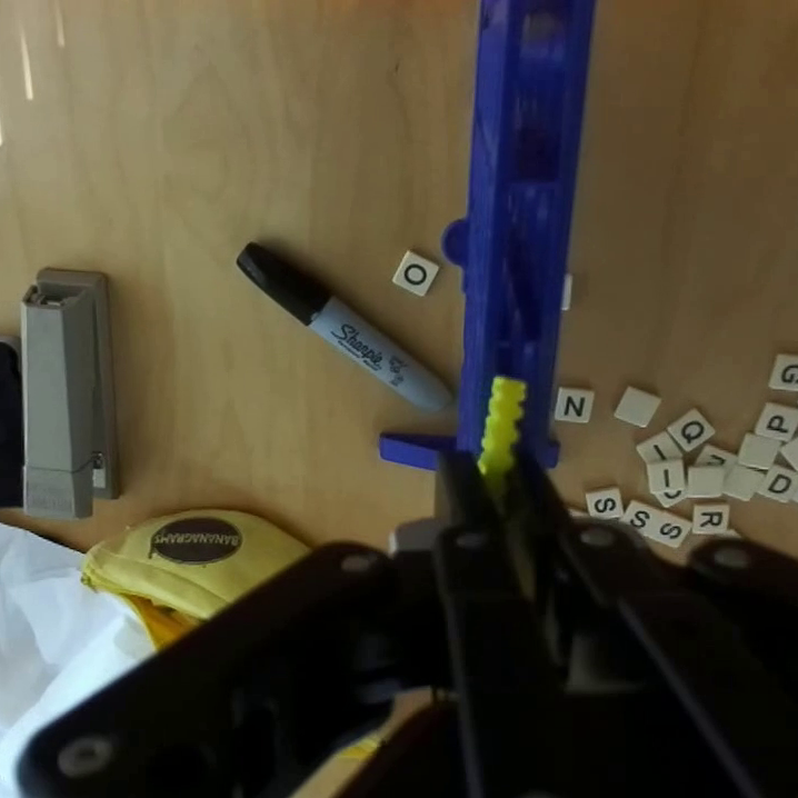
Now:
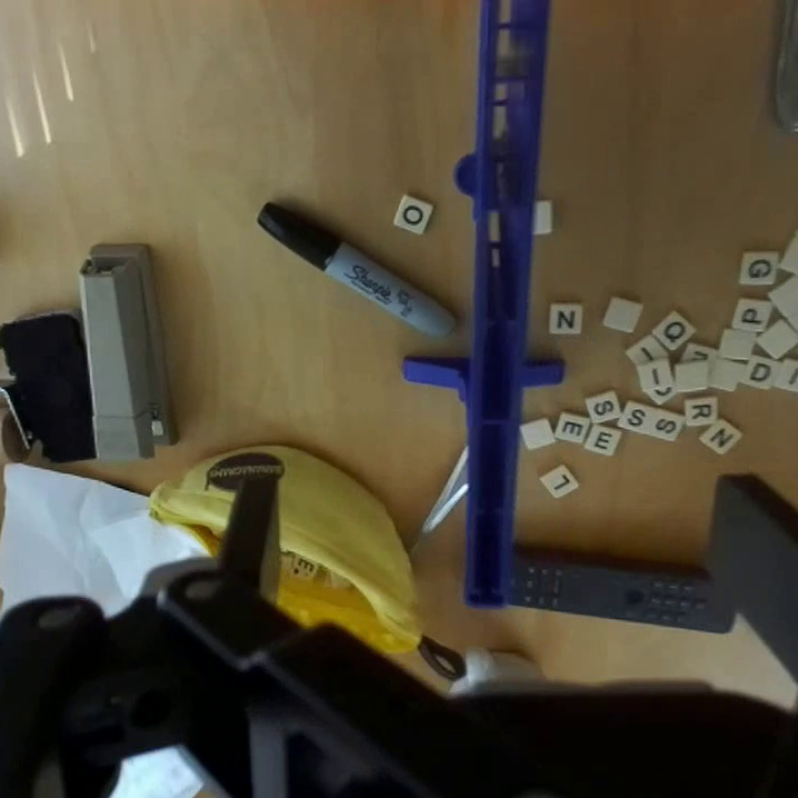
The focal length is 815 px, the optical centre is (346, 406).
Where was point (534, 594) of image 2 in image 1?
hidden
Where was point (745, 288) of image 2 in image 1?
[774, 392]
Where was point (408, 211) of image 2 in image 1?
[410, 269]
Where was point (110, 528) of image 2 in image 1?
[34, 586]
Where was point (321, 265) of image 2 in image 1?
[306, 319]
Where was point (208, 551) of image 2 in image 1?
[146, 628]
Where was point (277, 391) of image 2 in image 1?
[240, 451]
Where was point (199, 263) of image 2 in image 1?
[164, 301]
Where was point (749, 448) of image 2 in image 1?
hidden
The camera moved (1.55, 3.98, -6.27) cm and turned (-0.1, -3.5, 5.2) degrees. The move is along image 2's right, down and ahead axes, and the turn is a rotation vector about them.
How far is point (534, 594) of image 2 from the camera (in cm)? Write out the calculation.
In image 1: hidden, so can't triangulate
Depth: about 56.1 cm
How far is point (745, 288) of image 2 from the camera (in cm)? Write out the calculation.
In image 1: (774, 392)
Lens distortion: small
Corrected for the turn = (774, 392) rotated by (0.1, 3.5, -5.2) degrees = (836, 348)
Shift in x = 836 - 745 = 91 px
Pixels from centre = 836 - 346 = 490 px
Depth = (focal length * move right - pixels from centre * move ahead) / shift = (815 * 1.55 - 490 * (-6.27)) / 91 = (1263.25 - (-3072.3)) / 91 = 4335.55 / 91 = 47.6 cm
